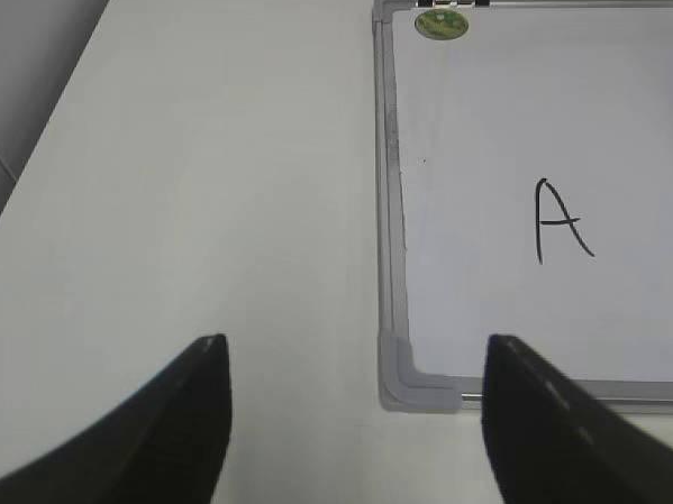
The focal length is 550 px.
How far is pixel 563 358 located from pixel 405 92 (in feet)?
0.914

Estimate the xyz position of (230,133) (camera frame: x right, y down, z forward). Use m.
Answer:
(-0.095, -0.107, 0.493)

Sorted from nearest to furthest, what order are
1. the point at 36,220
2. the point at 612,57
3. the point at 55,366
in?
the point at 55,366
the point at 36,220
the point at 612,57

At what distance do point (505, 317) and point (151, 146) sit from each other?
0.328 metres

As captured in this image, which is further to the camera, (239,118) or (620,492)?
(239,118)

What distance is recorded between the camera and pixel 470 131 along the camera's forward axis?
0.481 meters

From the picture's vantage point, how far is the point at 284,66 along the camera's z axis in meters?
0.546

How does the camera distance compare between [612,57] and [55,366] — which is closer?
[55,366]

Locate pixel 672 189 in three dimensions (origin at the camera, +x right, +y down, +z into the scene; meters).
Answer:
(0.264, -0.050, 0.437)

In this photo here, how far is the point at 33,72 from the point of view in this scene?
0.559 metres

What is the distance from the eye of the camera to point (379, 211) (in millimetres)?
434

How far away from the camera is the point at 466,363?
36.0 centimetres

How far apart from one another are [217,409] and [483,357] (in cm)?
27.9

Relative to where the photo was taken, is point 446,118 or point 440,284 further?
point 446,118

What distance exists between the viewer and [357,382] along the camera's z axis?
358 mm

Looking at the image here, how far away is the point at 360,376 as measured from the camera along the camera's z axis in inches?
14.18

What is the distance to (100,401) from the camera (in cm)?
35.5

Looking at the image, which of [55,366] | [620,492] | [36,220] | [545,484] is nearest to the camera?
[620,492]

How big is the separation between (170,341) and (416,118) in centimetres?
28.2

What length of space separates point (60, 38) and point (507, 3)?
486 mm

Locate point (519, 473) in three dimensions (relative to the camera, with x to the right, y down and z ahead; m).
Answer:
(0.032, 0.039, 0.100)

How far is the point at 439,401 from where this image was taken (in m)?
0.344

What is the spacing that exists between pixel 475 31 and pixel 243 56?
240 millimetres
